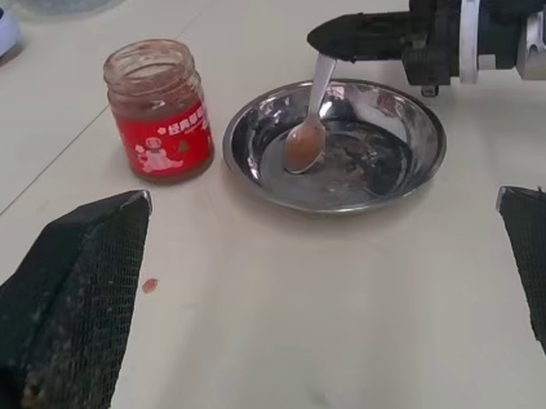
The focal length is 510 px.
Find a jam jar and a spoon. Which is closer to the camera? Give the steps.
Jam jar: pixel (152, 80), depth ≈ 29.0 cm
Spoon: pixel (305, 141), depth ≈ 33.5 cm
Comparison: 29.0 < 33.5
Closer: jam jar
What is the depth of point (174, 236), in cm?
30.1
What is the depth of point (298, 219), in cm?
30.4
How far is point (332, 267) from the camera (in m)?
0.275
